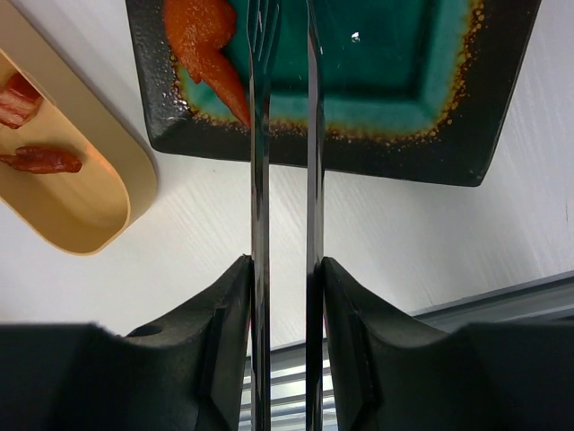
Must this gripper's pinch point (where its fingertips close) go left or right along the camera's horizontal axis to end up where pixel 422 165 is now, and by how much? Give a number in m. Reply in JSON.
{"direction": "right", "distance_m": 0.076}

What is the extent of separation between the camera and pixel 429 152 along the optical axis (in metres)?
0.20

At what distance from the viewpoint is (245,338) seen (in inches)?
4.72

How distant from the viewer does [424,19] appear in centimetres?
17.7

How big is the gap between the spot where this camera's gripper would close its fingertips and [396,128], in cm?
10.6

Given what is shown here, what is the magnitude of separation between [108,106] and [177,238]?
0.11m

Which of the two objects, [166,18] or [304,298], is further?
[304,298]

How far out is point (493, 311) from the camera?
0.860 feet

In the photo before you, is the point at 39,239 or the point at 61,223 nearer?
the point at 61,223

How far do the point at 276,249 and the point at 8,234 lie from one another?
26.8cm

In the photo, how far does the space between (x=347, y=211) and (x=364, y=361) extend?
0.19 metres

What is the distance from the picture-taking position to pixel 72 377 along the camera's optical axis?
33 millimetres

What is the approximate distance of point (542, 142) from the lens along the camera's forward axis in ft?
0.66

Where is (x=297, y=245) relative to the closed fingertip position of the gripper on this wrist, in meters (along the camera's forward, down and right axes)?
(0.122, 0.001, 0.007)

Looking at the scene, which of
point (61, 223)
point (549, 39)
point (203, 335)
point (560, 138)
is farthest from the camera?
point (61, 223)

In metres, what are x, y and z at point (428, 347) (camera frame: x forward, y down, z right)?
(0.042, 0.016, 0.017)

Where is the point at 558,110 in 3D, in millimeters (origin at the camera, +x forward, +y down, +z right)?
(193, -60, 149)

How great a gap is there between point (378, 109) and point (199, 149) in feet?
0.36

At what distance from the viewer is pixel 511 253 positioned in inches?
9.38

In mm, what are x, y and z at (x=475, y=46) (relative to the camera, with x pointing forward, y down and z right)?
(172, -85, 91)

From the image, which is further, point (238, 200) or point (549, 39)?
point (238, 200)

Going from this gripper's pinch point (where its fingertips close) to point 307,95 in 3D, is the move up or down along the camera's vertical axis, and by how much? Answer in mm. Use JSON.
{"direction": "up", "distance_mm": 92}

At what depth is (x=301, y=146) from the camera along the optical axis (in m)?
0.21

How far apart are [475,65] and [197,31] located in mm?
146

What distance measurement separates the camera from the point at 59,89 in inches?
8.59

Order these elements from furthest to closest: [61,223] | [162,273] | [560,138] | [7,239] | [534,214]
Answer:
1. [7,239]
2. [162,273]
3. [61,223]
4. [534,214]
5. [560,138]

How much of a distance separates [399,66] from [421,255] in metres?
0.13
